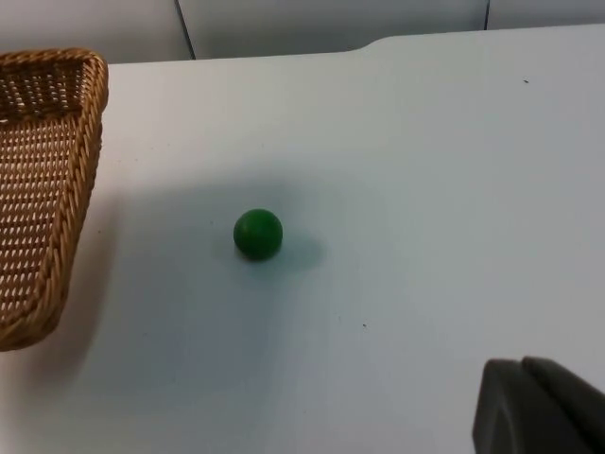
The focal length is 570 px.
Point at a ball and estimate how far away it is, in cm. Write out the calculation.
Position in the image: (257, 234)
Edge pixels: (258, 208), (258, 261)
Apparent span = 261 - 208 = 53 px
Actual span ≈ 4.8 cm
Distance from the camera = focal length · actual span / apparent span = 570 · 4.8 / 53 = 51.6 cm
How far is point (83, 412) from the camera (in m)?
0.448
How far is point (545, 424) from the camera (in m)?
0.092
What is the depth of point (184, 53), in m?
0.839
